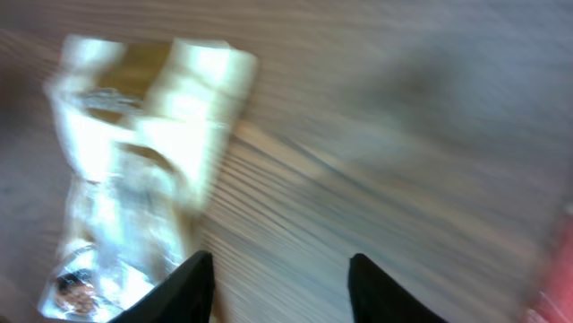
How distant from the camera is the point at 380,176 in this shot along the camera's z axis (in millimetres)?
149

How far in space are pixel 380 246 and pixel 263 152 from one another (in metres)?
0.08

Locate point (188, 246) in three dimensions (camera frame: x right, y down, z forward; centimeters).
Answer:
(-6.8, 6.1, 20.7)

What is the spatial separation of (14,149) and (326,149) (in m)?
0.32

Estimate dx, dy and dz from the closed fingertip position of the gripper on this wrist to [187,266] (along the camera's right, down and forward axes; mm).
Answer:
(-26, -6, -15)

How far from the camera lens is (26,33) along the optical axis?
25.0 centimetres

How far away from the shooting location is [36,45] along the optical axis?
9.74 inches

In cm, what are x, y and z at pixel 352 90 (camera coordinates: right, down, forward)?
(3.5, -3.6, 14.8)

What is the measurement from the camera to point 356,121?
0.15 meters

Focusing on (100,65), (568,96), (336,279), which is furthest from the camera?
(100,65)

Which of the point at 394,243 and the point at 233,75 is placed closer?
the point at 394,243

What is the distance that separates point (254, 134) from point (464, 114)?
0.357 ft

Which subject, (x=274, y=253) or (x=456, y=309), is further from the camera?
(x=274, y=253)

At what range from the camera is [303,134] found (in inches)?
6.40

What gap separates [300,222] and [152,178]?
0.355 ft

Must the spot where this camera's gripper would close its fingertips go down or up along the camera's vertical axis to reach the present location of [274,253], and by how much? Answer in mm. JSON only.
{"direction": "down", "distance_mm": 24}

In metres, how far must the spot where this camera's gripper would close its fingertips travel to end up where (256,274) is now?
0.11

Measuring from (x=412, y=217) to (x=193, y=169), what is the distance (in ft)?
0.45

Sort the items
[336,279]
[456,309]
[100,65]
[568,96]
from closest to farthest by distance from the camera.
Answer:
[568,96] → [456,309] → [336,279] → [100,65]

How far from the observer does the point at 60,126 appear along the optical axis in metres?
0.25

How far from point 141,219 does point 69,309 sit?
0.419ft

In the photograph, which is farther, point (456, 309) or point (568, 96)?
point (456, 309)

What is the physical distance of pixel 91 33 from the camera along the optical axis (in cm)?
21.8

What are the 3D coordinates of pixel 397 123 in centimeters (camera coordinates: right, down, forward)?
(5.6, -1.8, 14.2)

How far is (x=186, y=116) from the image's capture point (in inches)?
7.34

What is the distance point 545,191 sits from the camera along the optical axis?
0.12 m

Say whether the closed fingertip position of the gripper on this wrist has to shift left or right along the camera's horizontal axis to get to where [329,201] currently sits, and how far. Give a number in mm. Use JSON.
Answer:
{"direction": "right", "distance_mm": 25}
